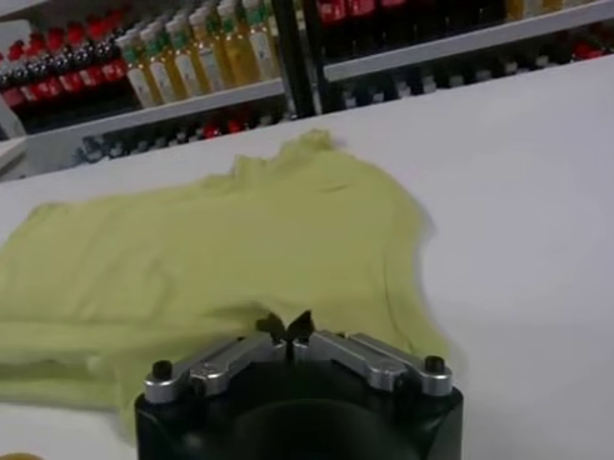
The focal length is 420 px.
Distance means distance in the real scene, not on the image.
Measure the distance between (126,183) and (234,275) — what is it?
1.043 ft

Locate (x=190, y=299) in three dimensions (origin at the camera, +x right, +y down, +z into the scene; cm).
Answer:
(-10.3, 6.1, 35.8)

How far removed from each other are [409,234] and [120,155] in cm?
119.7

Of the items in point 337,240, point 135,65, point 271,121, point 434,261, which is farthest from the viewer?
point 271,121

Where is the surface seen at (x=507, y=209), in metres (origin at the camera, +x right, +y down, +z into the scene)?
(0.172, -0.018, 0.372)

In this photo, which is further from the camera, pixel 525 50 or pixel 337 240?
pixel 525 50

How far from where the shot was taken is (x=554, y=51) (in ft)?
3.660

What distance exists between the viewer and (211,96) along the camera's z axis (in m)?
1.102

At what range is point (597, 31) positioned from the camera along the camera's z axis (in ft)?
3.568

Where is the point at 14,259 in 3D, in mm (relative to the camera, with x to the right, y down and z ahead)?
(-360, 36, 480)

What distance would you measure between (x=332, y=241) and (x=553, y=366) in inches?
7.49

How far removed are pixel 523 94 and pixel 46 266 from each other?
61.0 cm

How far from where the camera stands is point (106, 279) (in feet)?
1.342

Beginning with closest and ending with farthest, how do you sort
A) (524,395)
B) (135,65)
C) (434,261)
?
(524,395), (434,261), (135,65)

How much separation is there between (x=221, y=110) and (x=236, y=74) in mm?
194

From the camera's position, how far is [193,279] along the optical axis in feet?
1.250

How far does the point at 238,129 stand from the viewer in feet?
3.882

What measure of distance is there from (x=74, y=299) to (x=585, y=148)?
521 mm

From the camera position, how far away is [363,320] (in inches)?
11.84

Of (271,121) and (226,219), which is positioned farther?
(271,121)

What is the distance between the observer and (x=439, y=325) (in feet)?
0.955

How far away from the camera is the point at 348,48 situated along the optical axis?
3.409 feet

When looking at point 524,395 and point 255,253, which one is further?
point 255,253
